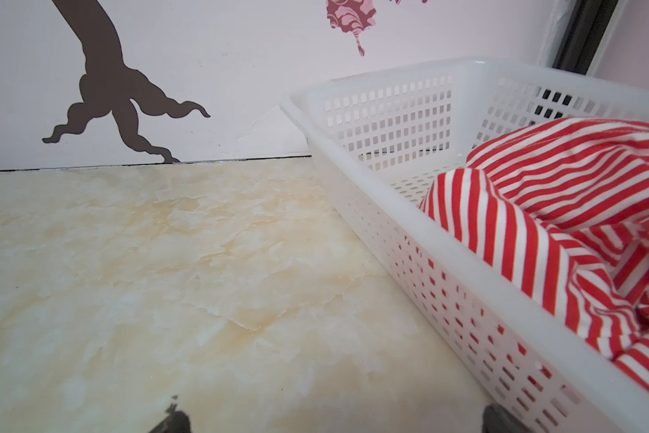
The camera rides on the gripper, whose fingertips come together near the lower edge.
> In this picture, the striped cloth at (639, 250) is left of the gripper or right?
right
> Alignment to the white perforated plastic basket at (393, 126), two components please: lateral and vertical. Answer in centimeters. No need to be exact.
right: 7, then up: 6
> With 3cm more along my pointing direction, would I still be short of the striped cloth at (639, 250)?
yep
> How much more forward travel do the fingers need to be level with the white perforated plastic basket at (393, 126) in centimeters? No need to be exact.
30
